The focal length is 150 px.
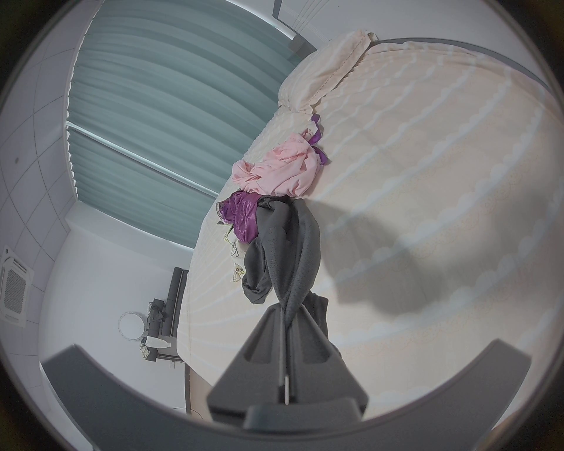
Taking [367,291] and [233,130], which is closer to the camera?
[367,291]

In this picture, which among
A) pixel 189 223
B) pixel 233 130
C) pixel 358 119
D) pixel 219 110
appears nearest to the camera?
pixel 358 119

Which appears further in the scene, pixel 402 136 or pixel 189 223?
pixel 189 223

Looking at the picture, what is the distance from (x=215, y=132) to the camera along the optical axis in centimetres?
128.5

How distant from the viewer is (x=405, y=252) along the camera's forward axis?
0.453 ft

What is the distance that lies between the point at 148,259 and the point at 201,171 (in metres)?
1.968

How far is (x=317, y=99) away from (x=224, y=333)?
0.815 m

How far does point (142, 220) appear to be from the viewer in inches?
80.60

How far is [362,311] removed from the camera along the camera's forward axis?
151mm

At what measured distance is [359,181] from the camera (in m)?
0.223

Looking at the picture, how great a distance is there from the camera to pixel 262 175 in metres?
0.355

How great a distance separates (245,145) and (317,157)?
1.383 metres

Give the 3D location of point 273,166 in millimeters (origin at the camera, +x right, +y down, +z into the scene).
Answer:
(-19, -139, 344)

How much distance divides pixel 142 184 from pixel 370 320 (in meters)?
2.517

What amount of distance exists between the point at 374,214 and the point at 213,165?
5.811 feet

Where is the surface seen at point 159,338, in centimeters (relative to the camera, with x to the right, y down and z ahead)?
(-180.4, 166.5, 152.2)

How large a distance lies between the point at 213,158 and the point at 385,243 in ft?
5.781

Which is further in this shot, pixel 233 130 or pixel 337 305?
pixel 233 130

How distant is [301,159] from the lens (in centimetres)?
32.1

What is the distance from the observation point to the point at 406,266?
0.133 metres

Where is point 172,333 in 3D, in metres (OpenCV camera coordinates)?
(-1.692, 1.678, 1.730)

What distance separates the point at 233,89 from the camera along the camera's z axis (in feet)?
3.303

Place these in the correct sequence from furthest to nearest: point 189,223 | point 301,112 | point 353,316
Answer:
point 189,223 > point 301,112 > point 353,316
